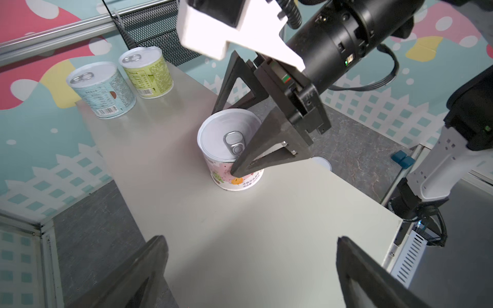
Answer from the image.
Query: how much do we shift the wrist sideways to center the fingers on the light blue can located at (104, 90)
No need to be exact. Tell me briefly.
Result: For the light blue can located at (104, 90): 234 mm left.
Query: lateral offset of the pink can located at (218, 168) from the gripper fingers? No need to be exact. Tell me briefly.
Result: Around 31 mm left.
Query: Forward distance along the gripper's pointing direction, fingertips to the light blue can located at (104, 90)? No need to be exact. Tell me briefly.
Result: Roughly 231 mm.
Query: Distance of the pink can located at (218, 168) from the lens? No need to be exact. Answer in a sentence.
Result: The depth is 184 mm.
